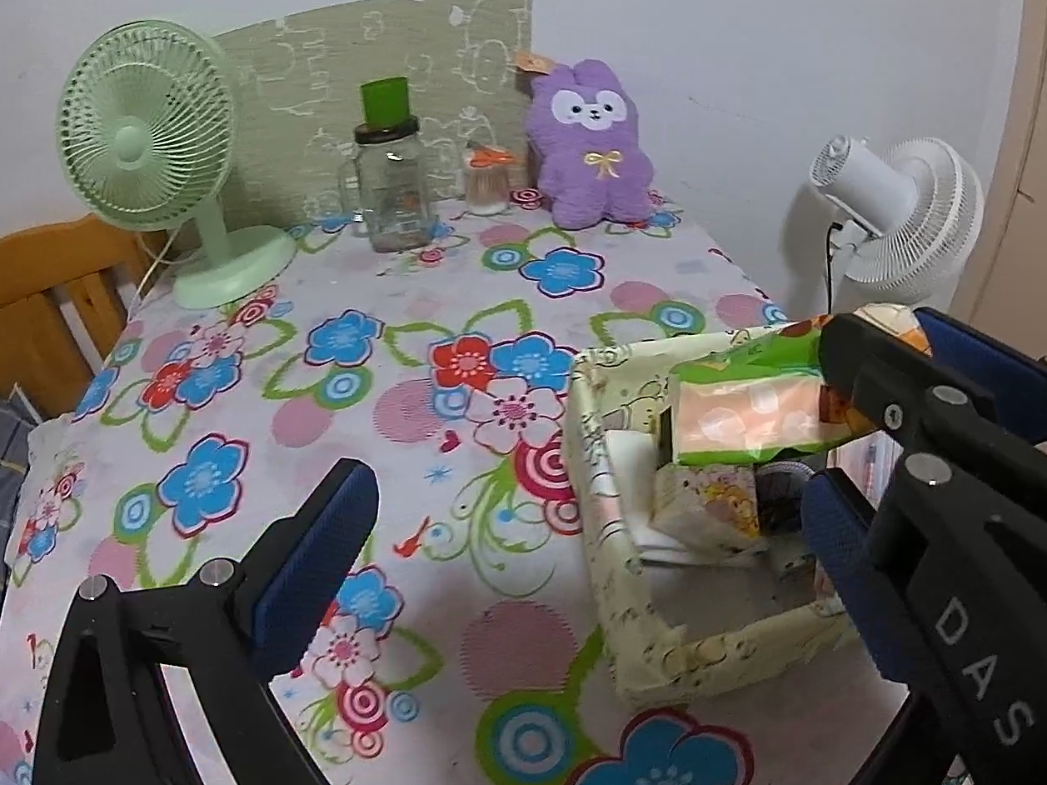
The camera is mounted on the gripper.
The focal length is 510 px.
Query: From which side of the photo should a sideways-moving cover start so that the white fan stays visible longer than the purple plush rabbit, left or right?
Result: left
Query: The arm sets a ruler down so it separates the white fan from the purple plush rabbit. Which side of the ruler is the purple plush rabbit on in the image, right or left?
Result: left
